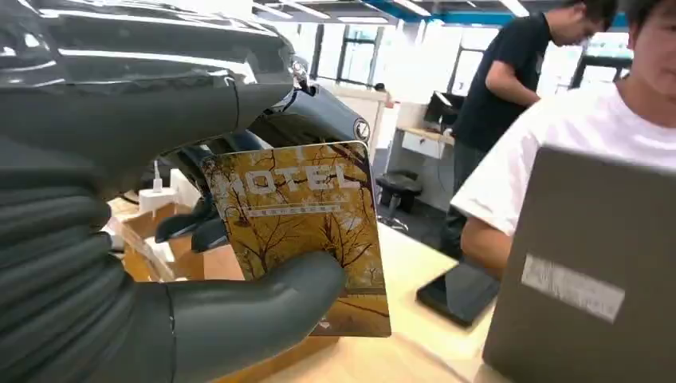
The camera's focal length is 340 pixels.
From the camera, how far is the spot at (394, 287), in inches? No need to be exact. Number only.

18

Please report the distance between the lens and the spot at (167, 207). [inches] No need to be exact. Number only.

16

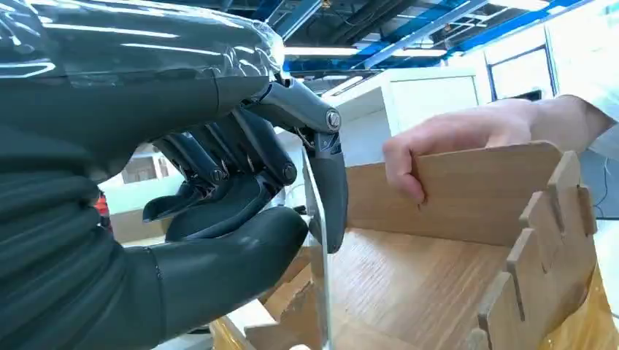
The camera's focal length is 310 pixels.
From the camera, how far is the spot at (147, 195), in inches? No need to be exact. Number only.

55

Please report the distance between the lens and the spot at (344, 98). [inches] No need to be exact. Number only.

19

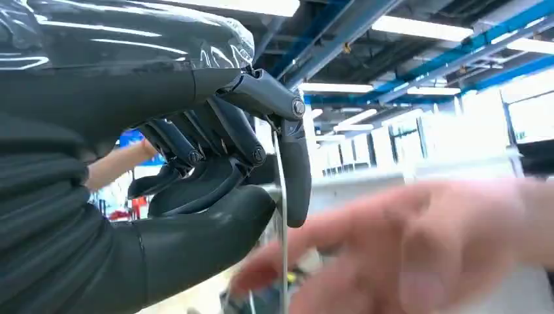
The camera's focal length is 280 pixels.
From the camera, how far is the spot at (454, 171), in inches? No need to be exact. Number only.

13

